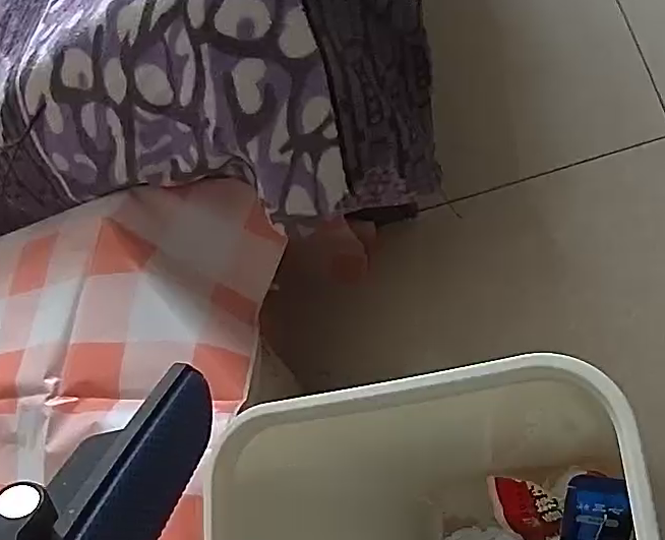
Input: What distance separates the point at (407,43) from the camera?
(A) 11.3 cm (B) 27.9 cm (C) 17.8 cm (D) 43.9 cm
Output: D
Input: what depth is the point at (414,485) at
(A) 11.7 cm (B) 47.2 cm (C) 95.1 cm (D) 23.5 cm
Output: B
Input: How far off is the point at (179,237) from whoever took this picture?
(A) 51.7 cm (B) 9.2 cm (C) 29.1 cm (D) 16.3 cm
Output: A
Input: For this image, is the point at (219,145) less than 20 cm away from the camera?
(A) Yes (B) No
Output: B
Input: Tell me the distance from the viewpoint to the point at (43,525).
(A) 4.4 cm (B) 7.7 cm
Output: B
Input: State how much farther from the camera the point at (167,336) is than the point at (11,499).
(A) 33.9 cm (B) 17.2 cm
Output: A
